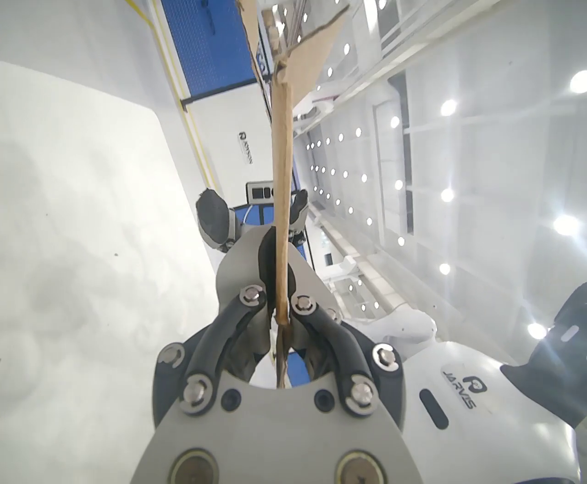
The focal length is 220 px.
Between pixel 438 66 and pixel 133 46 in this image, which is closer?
pixel 133 46

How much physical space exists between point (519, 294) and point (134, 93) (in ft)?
18.61

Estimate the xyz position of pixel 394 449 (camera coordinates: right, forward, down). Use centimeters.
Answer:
(2.7, 4.8, 4.8)

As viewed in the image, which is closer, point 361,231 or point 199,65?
point 199,65

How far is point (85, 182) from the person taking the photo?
0.30m

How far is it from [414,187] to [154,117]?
560.8cm

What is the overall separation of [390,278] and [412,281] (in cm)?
78.6

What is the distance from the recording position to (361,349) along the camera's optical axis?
0.07 meters

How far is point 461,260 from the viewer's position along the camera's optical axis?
423.1 cm

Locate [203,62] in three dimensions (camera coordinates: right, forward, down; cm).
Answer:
(-88.2, 242.0, -211.7)

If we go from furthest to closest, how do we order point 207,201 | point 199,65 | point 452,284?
point 452,284
point 199,65
point 207,201

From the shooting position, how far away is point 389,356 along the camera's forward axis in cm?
7.0

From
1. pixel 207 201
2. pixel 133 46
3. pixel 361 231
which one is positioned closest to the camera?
pixel 207 201

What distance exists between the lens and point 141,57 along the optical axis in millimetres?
1804

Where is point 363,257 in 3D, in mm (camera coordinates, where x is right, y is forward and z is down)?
(2721, 7171, 382)

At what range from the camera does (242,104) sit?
2589 mm

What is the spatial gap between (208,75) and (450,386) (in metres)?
3.27

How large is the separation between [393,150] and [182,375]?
6304mm

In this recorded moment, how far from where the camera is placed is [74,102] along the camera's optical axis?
0.30 metres

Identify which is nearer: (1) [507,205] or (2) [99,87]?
(2) [99,87]

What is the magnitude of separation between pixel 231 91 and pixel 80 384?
10.067ft

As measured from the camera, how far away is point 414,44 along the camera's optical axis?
3.50 m

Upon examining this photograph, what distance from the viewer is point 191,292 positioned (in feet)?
1.78
